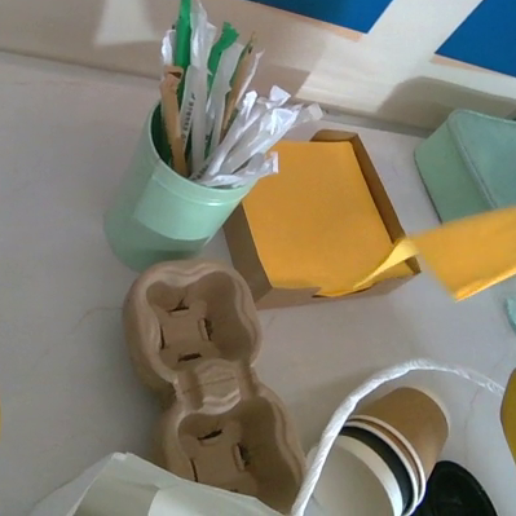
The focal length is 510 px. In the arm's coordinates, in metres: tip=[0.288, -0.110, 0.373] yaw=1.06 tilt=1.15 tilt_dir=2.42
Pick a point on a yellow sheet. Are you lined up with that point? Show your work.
Yellow sheet: at (511, 241)
Spot straight below the gripper: (118, 484)
Error right in the image ≈ 0.232 m
Error up in the image ≈ 0.153 m
Image right, in the arm's axes = (cos(yaw), sin(yaw)) = (cos(1.06), sin(1.06)) = (0.489, 0.872)
Image up, in the arm's axes = (-sin(yaw), cos(yaw)) = (-0.872, 0.489)
Move = error right × image right + error up × image up = 0.232 × (0.489, 0.872) + 0.153 × (-0.872, 0.489) = (-0.020, 0.277) m
Target = tip + move = (0.288, -0.110) + (-0.020, 0.277) = (0.268, 0.167) m
Length of the move = √((-0.020)² + 0.277²) = 0.278 m
Lined up (within 0.02 m)? 0.278 ≥ 0.02, so no
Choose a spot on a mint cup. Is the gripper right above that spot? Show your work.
Mint cup: at (162, 215)
Spot straight below the gripper: (118, 484)
Error right in the image ≈ 0.041 m
Error up in the image ≈ 0.225 m
Image right, in the arm's axes = (cos(yaw), sin(yaw)) = (cos(1.06), sin(1.06)) = (0.489, 0.872)
Image up, in the arm's axes = (-sin(yaw), cos(yaw)) = (-0.872, 0.489)
Move = error right × image right + error up × image up = 0.041 × (0.489, 0.872) + 0.225 × (-0.872, 0.489) = (-0.176, 0.146) m
Target = tip + move = (0.288, -0.110) + (-0.176, 0.146) = (0.112, 0.036) m
Length of the move = √((-0.176)² + 0.146²) = 0.229 m
Lined up (within 0.02 m)? 0.229 ≥ 0.02, so no
